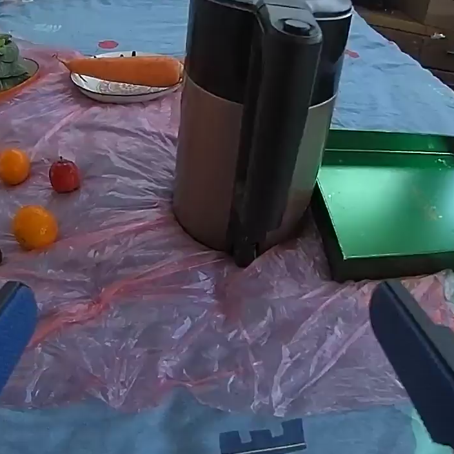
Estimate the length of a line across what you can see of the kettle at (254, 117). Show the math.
Physical size ≈ 12.4 cm
Endpoints: (180, 111), (329, 124)
Size in the image = √((329 - 180)² + (124 - 111)²) = 150 px
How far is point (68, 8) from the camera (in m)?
0.989
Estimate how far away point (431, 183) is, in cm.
45.3
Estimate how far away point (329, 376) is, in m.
0.257
